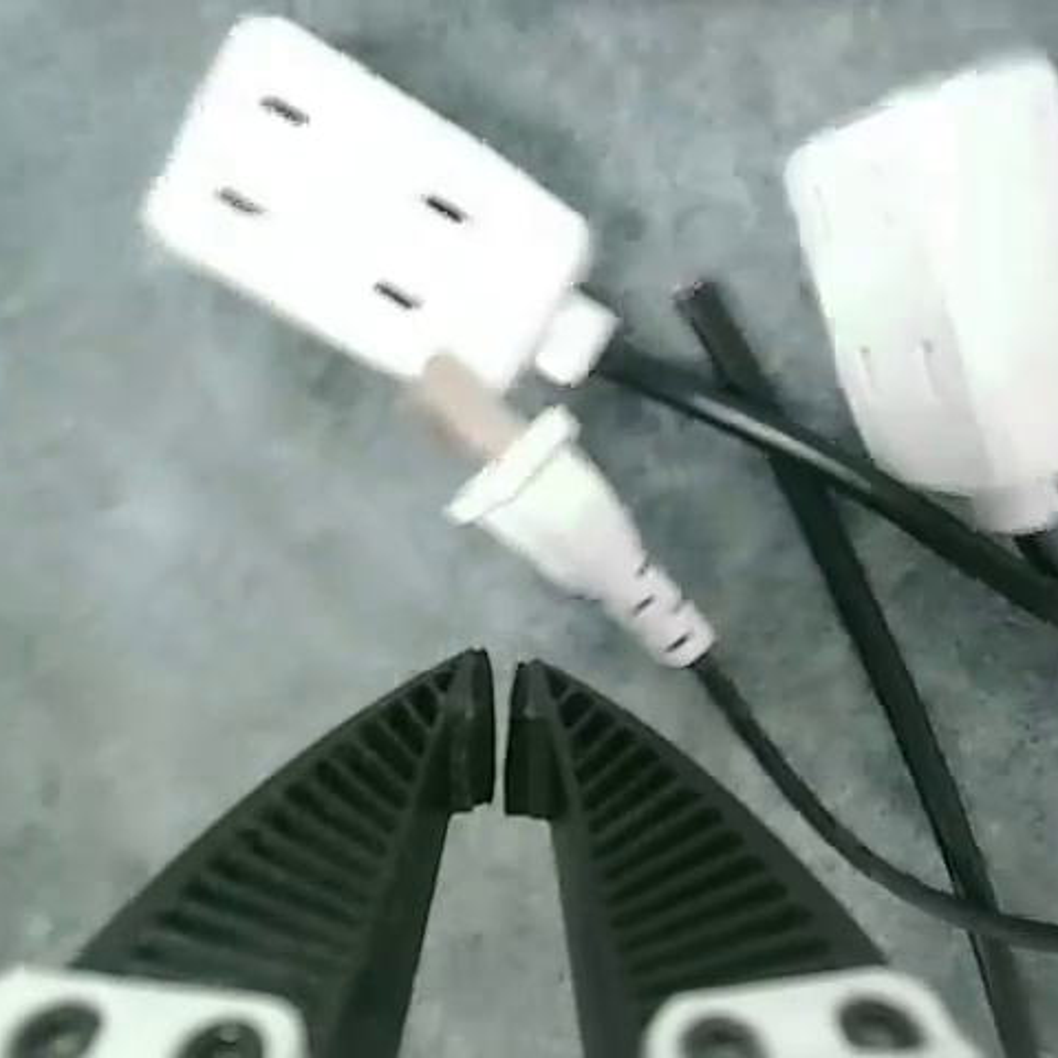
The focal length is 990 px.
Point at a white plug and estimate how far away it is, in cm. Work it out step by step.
Position in the image: (937, 208)
Opposite edges: (910, 90), (1032, 530)
Size in pixels = √((1032 - 910)² + (530 - 90)²) = 457 px
Real size ≈ 5.6 cm
Distance = focal length · real size / size in pixels = 990 · 5.6 / 457 = 12.1 cm
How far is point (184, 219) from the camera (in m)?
0.123
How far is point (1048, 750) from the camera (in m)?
0.155
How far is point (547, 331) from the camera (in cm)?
13.0
